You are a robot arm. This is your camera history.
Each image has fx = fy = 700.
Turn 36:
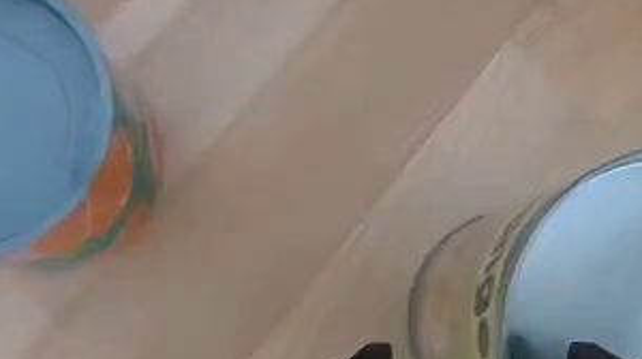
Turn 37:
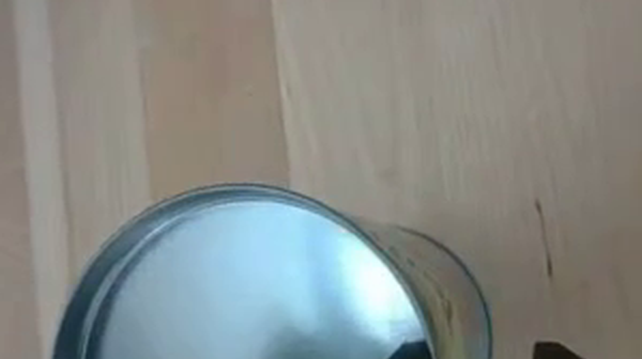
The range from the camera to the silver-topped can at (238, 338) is 11.4 cm.
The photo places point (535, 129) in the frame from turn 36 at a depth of 21.4 cm.
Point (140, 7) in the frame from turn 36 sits 21.4 cm from the camera.
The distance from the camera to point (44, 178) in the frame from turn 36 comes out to 15.2 cm.
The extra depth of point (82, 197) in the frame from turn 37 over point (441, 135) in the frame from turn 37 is 3.6 cm.
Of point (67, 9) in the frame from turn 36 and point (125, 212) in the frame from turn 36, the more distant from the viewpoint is point (125, 212) in the frame from turn 36.
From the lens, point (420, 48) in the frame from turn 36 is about 21.6 cm away.
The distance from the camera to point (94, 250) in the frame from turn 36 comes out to 18.4 cm.
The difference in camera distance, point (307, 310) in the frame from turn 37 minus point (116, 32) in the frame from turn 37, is -13.0 cm.
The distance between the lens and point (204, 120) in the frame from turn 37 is 22.7 cm.
